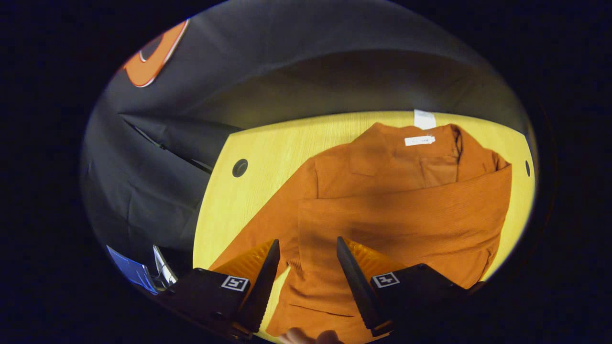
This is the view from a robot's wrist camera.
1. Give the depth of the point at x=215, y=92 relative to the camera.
20.5 cm
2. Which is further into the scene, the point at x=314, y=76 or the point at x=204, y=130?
The point at x=204, y=130
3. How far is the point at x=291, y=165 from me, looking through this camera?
31.6 cm
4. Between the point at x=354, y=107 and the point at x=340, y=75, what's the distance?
10.9 cm
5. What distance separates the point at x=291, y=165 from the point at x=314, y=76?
19.8 cm
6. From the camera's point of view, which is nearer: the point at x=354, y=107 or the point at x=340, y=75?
The point at x=340, y=75
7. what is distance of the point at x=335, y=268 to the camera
18.4 cm
